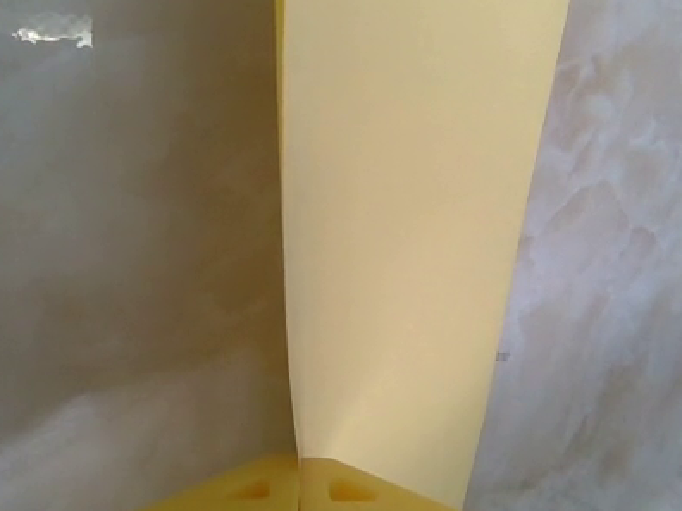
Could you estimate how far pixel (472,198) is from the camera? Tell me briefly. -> In this image, the depth of pixel (472,198) is roughly 14.0 cm.
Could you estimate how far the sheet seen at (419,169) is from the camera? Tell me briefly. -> In this image, the depth of the sheet seen at (419,169) is roughly 12.4 cm.
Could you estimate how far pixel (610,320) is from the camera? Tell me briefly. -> In this image, the depth of pixel (610,320) is roughly 21.1 cm.
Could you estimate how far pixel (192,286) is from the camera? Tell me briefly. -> In this image, the depth of pixel (192,286) is roughly 10.4 cm.
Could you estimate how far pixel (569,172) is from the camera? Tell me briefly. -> In this image, the depth of pixel (569,172) is roughly 16.7 cm.
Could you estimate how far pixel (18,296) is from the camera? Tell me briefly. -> In this image, the depth of pixel (18,296) is roughly 8.6 cm.
